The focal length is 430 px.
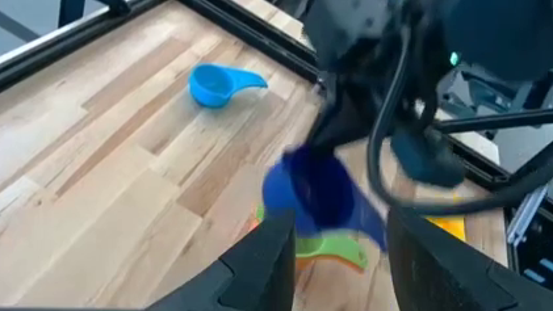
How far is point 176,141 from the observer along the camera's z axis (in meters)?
0.569

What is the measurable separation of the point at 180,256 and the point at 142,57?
1.080ft

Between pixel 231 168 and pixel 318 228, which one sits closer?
pixel 318 228

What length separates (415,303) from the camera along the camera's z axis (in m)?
0.085

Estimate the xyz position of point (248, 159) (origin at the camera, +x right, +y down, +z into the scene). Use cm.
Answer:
(-3.7, 0.5, 59.8)

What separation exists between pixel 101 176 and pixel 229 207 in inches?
5.88

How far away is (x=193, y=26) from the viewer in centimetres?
75.3

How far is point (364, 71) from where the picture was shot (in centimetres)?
26.2

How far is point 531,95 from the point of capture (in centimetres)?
205.7

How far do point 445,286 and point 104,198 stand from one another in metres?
0.459

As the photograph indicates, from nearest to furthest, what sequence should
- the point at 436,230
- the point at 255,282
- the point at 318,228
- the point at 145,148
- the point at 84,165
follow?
the point at 255,282 < the point at 436,230 < the point at 318,228 < the point at 84,165 < the point at 145,148

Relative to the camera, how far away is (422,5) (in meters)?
0.256

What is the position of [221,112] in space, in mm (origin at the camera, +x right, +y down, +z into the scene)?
(-80, -64, 639)

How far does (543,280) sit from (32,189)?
94.0 cm

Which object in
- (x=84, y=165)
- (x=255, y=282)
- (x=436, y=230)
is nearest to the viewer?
(x=255, y=282)

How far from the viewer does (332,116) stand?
33.2 centimetres

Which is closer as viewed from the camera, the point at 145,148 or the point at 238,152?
the point at 145,148

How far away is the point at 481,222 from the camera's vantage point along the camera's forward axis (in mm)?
721

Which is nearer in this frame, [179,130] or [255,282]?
[255,282]

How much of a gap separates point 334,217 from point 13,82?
0.427 metres

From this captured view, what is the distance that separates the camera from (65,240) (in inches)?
16.95

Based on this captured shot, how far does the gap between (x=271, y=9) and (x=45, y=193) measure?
0.605 m

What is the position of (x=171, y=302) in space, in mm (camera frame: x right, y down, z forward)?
(-15, 21, 62)
